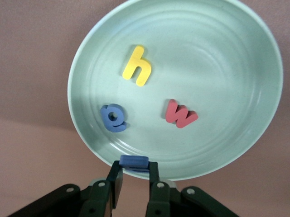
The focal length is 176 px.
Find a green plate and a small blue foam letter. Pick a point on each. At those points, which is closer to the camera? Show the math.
Green plate: at (217, 67), depth ≈ 17.0 cm
Small blue foam letter: at (134, 162), depth ≈ 14.2 cm
Depths: 14.2 < 17.0
Closer to the camera: small blue foam letter
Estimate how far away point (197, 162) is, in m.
0.22
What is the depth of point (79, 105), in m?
0.17
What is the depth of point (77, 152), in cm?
23.2
